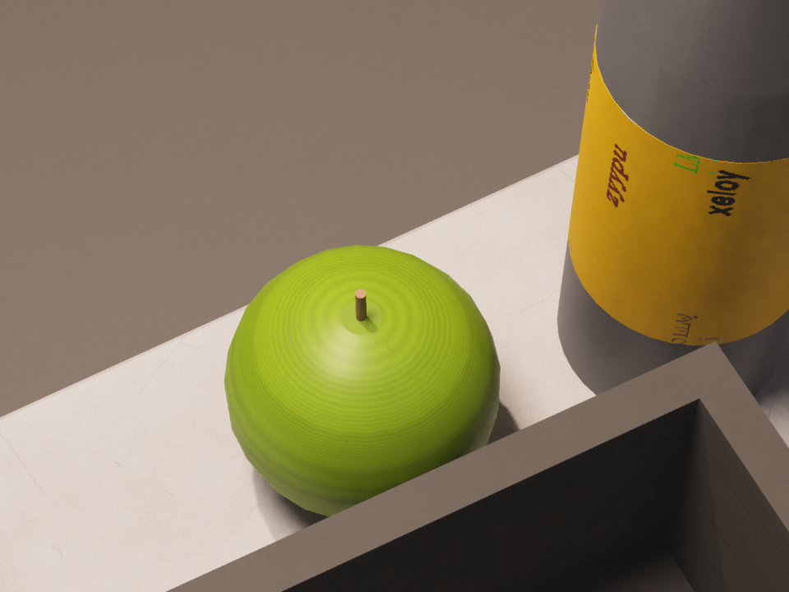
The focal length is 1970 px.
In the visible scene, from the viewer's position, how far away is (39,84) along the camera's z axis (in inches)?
60.77

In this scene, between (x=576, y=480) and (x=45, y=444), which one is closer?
(x=576, y=480)

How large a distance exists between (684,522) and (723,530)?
2.3 centimetres

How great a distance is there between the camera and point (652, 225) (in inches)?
17.29

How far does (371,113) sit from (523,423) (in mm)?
1036

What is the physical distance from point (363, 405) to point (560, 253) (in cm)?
10.9

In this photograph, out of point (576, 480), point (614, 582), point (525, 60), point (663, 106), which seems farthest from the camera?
point (525, 60)

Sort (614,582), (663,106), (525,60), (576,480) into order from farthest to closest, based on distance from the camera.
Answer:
(525,60) > (614,582) > (576,480) > (663,106)

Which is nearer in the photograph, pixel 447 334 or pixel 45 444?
pixel 447 334

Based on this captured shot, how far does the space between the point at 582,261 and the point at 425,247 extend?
70mm

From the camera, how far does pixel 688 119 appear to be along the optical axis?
1.325ft

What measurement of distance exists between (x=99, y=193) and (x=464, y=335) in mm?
1059

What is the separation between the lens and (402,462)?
453 mm

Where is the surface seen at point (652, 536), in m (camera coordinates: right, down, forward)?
(0.063, 0.059, 0.484)

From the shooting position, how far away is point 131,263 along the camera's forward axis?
1456mm

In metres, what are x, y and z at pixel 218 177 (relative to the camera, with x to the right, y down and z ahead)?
(-0.134, -0.090, 1.497)

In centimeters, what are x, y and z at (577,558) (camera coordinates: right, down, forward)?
(4.4, 6.3, 47.2)

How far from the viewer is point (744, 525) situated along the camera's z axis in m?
0.433

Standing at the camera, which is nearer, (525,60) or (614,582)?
(614,582)

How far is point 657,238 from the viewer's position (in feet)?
1.451

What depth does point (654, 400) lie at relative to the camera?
16.82 inches

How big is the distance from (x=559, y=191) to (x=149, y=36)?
1.064m

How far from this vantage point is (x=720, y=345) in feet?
1.563
